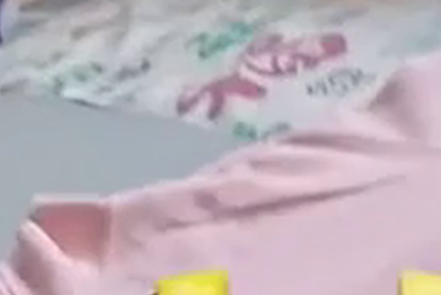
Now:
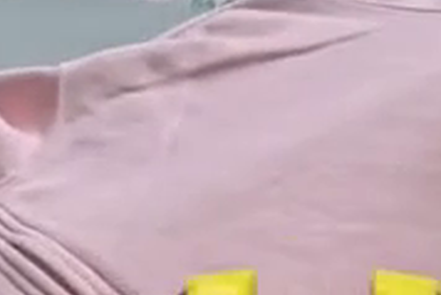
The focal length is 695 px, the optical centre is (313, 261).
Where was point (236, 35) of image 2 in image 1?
[280, 174]
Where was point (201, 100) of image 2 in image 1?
[248, 241]
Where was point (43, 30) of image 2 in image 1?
[89, 148]
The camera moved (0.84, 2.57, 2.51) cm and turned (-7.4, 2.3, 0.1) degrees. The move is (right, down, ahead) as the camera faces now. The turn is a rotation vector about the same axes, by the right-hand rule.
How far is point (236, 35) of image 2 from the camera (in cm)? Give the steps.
In image 1: (280, 174)
Lens distortion: too large to triangulate
Depth ≈ 43.7 cm
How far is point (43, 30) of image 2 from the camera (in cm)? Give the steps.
In image 1: (89, 148)
Lens distortion: too large to triangulate
Depth ≈ 64.9 cm
